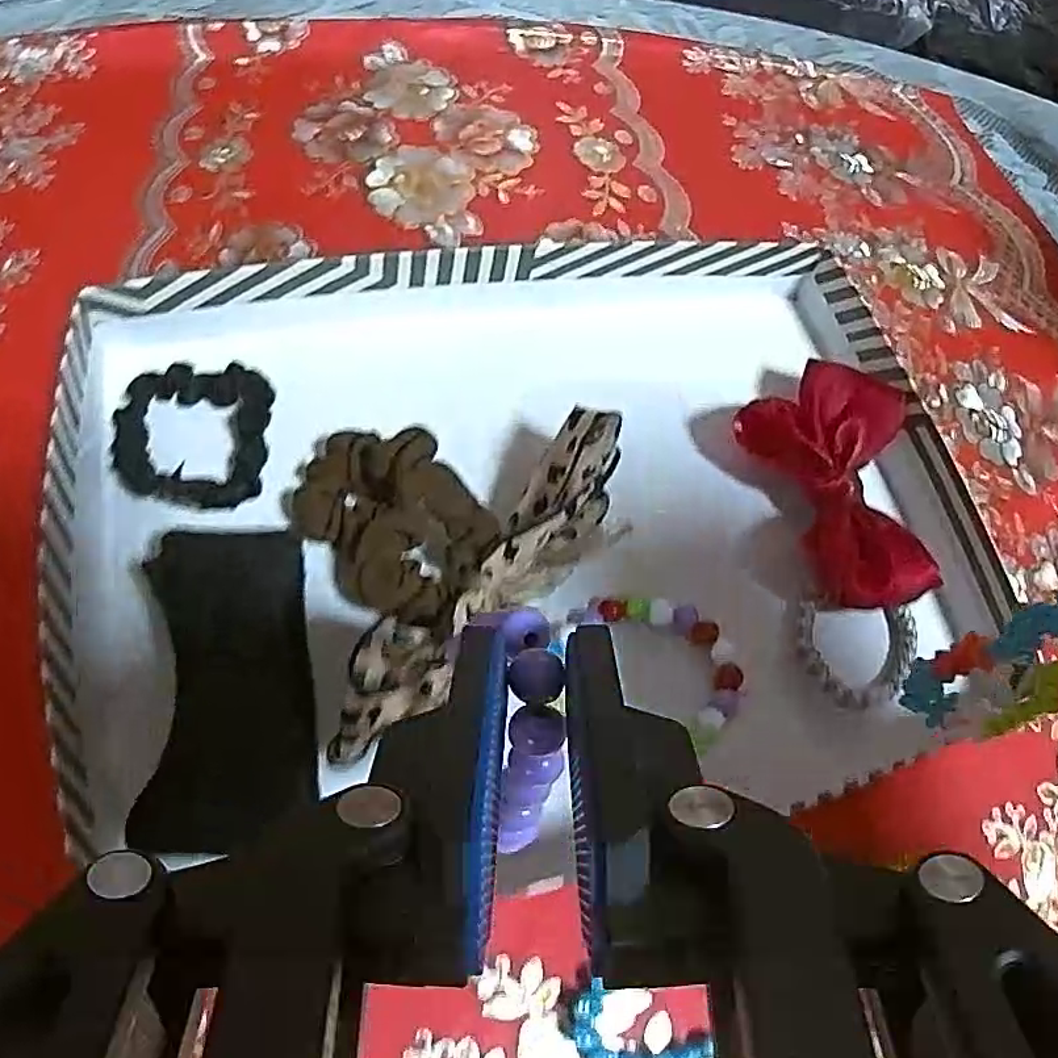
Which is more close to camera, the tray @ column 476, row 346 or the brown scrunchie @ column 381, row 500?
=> The brown scrunchie.
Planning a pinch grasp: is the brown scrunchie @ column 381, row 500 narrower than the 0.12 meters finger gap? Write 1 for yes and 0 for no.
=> 1
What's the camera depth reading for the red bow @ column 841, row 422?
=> 0.315 meters.
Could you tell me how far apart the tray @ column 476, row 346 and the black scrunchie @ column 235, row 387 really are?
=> 0.099 meters.
